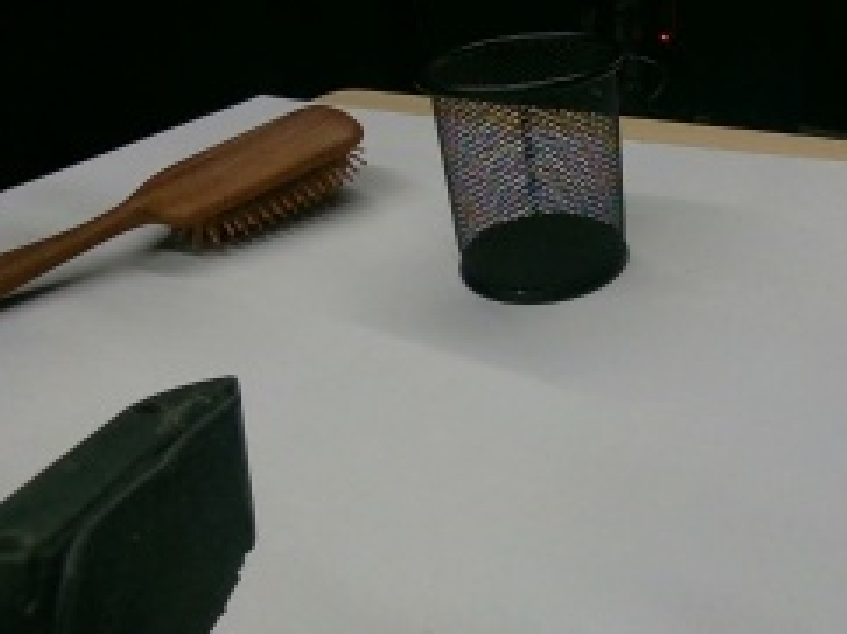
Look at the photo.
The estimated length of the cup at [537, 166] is 12.5 cm.
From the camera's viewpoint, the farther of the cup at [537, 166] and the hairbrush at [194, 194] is the hairbrush.
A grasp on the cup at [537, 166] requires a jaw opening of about 7.6 cm.
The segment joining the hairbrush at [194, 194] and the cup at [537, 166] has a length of 21.2 cm.
